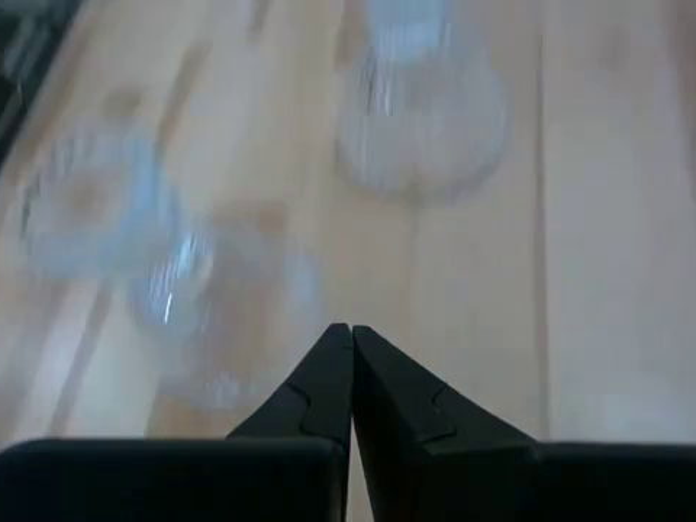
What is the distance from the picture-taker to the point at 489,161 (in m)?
0.181

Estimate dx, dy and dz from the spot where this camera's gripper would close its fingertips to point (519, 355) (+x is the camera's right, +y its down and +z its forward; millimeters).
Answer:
(52, 10, 41)

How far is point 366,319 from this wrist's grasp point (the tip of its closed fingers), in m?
0.056

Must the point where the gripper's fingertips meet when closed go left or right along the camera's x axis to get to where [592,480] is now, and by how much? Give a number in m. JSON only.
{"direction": "right", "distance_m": 0.017}

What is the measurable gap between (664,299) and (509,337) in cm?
4.6

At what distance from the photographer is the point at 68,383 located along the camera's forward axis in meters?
0.179

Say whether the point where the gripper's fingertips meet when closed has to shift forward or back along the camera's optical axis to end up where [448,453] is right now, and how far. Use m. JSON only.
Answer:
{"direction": "back", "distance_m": 0.054}

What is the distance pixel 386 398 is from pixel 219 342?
113mm

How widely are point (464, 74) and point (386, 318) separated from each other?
0.361ft

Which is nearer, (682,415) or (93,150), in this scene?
(682,415)

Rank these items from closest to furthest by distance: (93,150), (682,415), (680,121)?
(682,415), (680,121), (93,150)

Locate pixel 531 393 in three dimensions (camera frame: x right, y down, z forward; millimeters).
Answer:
(54, 39, 145)

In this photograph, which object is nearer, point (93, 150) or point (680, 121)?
point (680, 121)

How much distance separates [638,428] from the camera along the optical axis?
13.6cm

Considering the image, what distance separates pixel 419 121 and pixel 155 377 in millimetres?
145

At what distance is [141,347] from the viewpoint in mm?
179

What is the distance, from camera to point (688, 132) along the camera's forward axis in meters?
0.170

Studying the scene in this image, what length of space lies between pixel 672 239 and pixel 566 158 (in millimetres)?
43

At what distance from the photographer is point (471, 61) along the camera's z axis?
20.4 cm

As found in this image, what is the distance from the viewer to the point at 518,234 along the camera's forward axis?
0.547 ft

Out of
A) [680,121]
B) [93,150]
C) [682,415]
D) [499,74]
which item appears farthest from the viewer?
[93,150]

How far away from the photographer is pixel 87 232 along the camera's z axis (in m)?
0.211

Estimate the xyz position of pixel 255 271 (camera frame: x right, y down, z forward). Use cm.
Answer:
(-3.6, 0.4, 18.3)

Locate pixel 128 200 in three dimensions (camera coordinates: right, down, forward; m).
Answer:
(-0.104, -0.028, 0.213)

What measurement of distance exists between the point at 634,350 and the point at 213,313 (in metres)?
0.139

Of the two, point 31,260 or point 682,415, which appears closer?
point 682,415

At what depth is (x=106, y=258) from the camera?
0.202 m
